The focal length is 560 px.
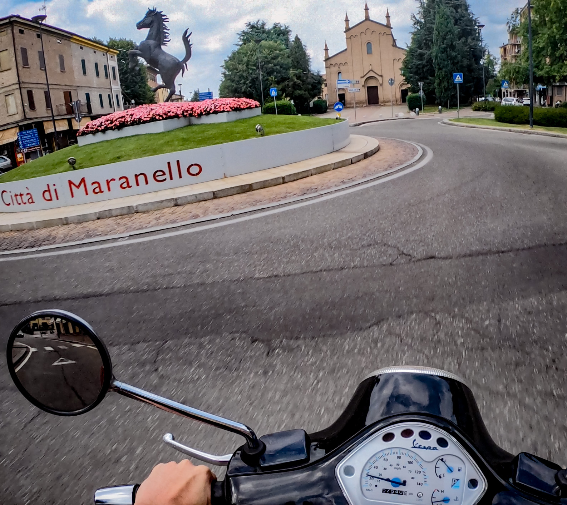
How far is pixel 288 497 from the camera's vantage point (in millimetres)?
1347

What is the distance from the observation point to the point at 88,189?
1424cm

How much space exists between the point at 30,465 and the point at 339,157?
561 inches

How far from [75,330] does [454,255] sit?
18.4 ft

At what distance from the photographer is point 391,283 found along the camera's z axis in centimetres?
575

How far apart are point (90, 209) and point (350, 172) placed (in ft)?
21.0

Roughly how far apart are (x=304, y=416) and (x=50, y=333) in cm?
213

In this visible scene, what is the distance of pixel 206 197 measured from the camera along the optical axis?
508 inches

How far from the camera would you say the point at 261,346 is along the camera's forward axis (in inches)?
180

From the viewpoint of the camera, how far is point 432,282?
5727 mm

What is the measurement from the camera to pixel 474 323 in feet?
15.3

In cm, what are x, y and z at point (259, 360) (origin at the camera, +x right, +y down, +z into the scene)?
(-19, 83, 431)

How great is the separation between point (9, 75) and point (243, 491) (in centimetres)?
3944

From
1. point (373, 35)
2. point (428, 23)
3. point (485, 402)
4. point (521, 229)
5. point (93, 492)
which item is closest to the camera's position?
point (93, 492)

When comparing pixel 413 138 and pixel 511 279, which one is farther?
pixel 413 138

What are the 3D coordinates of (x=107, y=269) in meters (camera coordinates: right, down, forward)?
(-2.34, 0.22, 7.44)

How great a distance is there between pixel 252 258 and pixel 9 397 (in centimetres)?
357

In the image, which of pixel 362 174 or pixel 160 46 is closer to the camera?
pixel 362 174

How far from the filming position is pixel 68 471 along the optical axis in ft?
10.2

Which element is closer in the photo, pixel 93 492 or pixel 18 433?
pixel 93 492

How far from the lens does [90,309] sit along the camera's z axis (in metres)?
5.87

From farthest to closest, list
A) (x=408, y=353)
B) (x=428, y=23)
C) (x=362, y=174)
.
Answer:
(x=428, y=23) → (x=362, y=174) → (x=408, y=353)

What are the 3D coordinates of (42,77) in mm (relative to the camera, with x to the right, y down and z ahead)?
(-16850, -12216, 39188)
